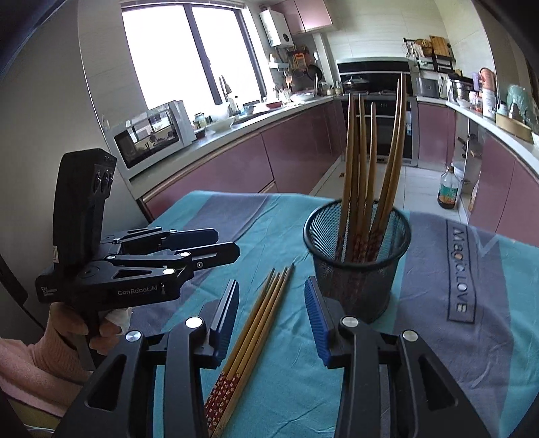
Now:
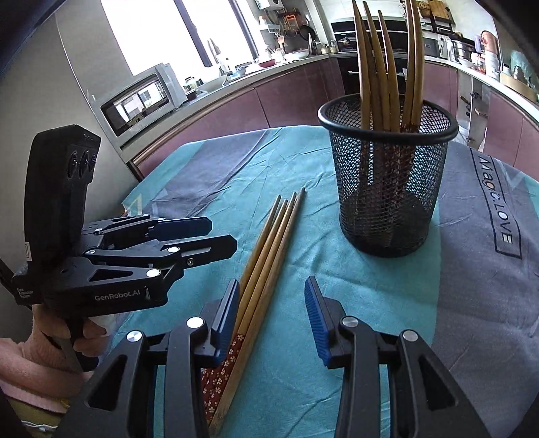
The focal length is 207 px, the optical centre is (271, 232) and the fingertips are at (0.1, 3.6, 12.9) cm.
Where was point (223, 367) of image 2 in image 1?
[225, 395]
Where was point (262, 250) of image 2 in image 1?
[258, 312]
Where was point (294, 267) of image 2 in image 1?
[280, 329]
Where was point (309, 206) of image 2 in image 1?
[296, 279]
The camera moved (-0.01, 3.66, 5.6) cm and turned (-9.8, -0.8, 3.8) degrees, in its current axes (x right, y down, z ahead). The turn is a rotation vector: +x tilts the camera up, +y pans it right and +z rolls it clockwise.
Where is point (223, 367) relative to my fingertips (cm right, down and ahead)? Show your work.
Same point in image 1: (225, 395)
Lens distortion: too large to triangulate
Estimated depth ≈ 11.1 cm
Right of the camera ≈ -3.1 cm
Down from the camera ≈ 8.7 cm
From the fingertips = (right, down, depth) - fingertips = (-3.1, 8.7, 11.1) - (0.1, 3.6, 12.9) = (-3.2, 5.1, -1.8) cm
Would the fingertips close on that exact spot? no
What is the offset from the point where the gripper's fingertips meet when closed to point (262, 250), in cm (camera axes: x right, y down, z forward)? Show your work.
Same point in image 1: (258, 312)
Lens distortion: too large to triangulate
Estimated depth ≈ 17.0 cm
Right of the camera = (x - centre x) · depth / focal length = (262 - 271) · 17.0 / 207 = -0.7 cm
Down from the camera = (y - centre y) · depth / focal length = (250 - 232) · 17.0 / 207 = 1.5 cm
From the fingertips = (right, down, depth) - fingertips = (-0.7, 1.5, 17.0) - (0.1, 3.6, 12.9) = (-0.8, -2.1, 4.1) cm
Would the fingertips close on that exact spot? no
